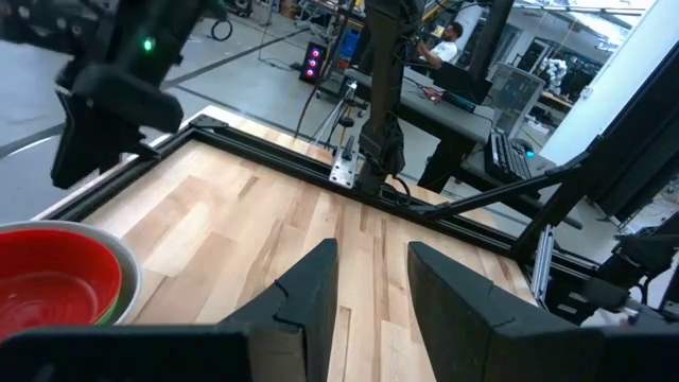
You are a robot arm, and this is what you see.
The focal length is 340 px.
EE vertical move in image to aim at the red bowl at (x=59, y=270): down
